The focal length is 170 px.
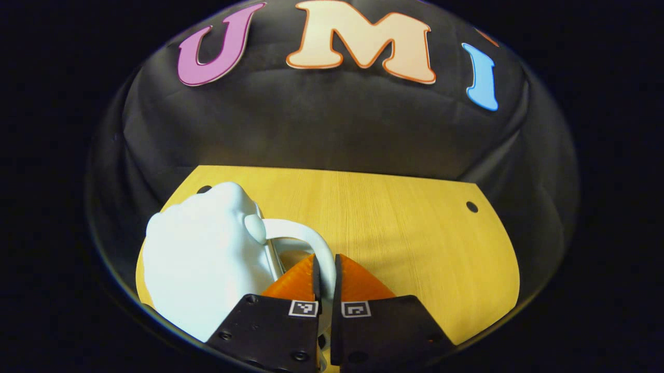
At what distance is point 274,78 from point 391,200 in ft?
1.494

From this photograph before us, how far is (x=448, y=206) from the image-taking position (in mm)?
425

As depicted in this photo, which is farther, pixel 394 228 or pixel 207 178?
pixel 207 178

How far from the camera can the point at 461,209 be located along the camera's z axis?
41.8 centimetres

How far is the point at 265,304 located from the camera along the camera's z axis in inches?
2.36

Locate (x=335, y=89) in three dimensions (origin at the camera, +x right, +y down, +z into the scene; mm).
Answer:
(8, -256, 306)

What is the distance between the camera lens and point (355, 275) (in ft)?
0.335

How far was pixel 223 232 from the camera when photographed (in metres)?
0.120

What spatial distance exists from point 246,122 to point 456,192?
717 mm

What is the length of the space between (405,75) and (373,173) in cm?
34.5

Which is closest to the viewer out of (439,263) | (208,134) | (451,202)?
(439,263)

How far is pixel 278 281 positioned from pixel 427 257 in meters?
0.332

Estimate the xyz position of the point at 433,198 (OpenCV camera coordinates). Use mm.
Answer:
(317, 25, 448)

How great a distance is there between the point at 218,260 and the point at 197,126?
487 mm

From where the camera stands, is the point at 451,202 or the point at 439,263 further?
the point at 451,202

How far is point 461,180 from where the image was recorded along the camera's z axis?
0.519 metres

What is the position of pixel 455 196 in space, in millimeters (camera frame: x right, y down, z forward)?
(432, 22, 464)

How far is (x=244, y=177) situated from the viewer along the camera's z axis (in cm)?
44.7

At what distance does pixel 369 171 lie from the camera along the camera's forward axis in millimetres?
498

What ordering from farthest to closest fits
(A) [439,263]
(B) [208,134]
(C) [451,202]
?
(C) [451,202] > (B) [208,134] > (A) [439,263]

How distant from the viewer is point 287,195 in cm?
41.0

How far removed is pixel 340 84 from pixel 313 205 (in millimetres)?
327

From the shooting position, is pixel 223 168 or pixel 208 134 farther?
pixel 223 168
